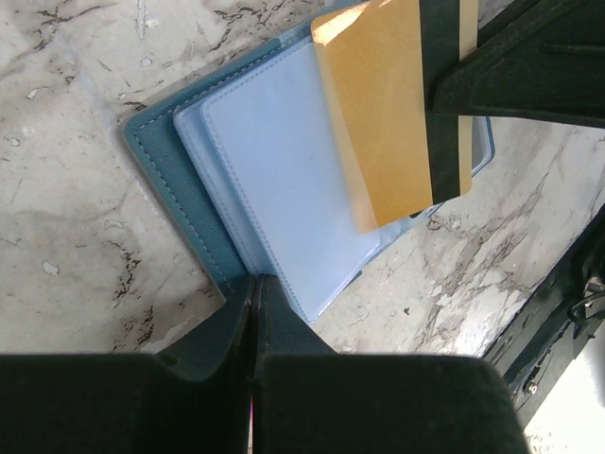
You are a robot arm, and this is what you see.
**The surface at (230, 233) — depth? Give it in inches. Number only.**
5.3

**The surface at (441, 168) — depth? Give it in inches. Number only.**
6.7

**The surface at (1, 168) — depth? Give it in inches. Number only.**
3.9

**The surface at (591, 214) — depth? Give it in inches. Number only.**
13.2

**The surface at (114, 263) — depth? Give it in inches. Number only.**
4.8

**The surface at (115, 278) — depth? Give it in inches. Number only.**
4.8

